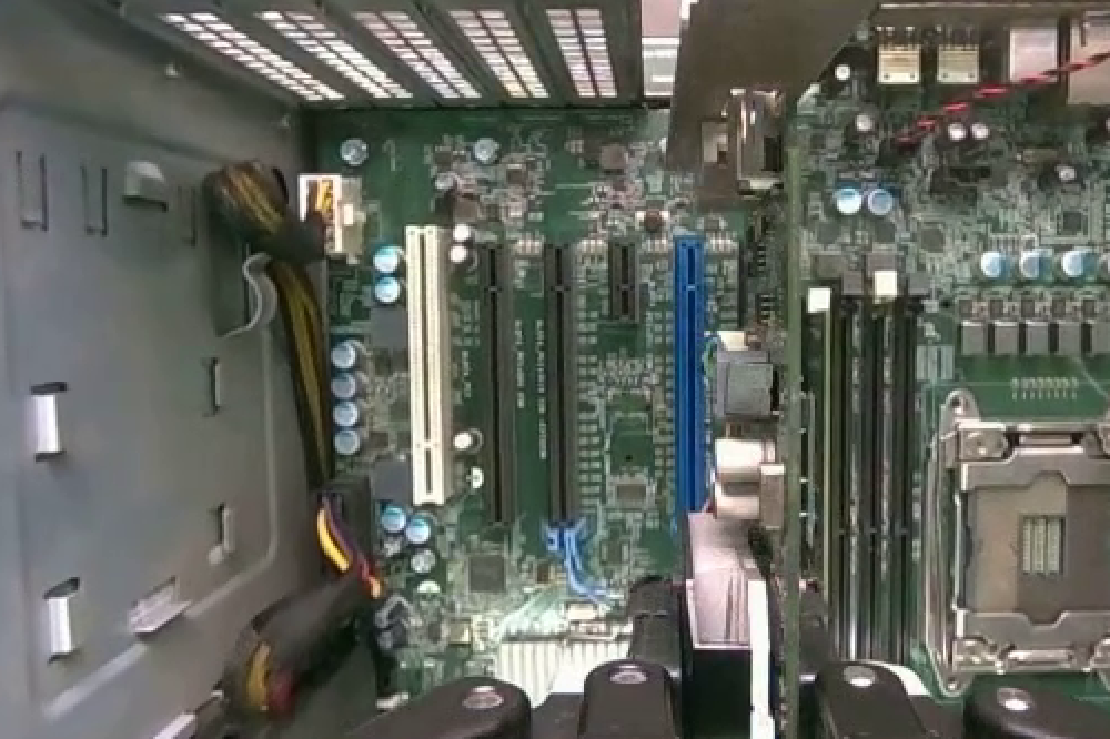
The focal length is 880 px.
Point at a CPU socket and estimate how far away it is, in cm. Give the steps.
Position in the image: (1040, 507)
Opposite edges: (1038, 420), (1038, 671)
Span in pixels = 671 − 420 = 251 px
Real span ≈ 8.4 cm
Distance = focal length × real span ÷ span in pixels = 880 × 8.4 ÷ 251 = 29.5 cm
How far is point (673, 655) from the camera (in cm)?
12.2
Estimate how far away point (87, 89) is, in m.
0.173
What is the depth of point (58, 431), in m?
0.162
